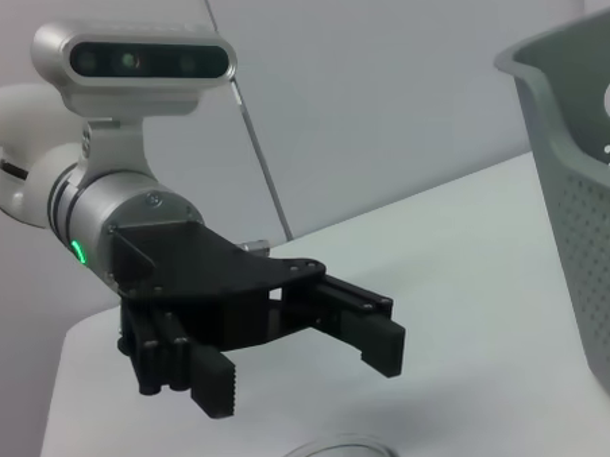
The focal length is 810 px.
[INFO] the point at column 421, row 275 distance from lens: 0.666 meters.
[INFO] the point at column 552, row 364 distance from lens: 0.495 meters.
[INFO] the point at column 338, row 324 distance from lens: 0.390 meters.
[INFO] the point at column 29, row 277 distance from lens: 0.791 meters.
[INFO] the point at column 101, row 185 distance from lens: 0.443 meters.
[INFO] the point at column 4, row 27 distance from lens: 0.704 meters.
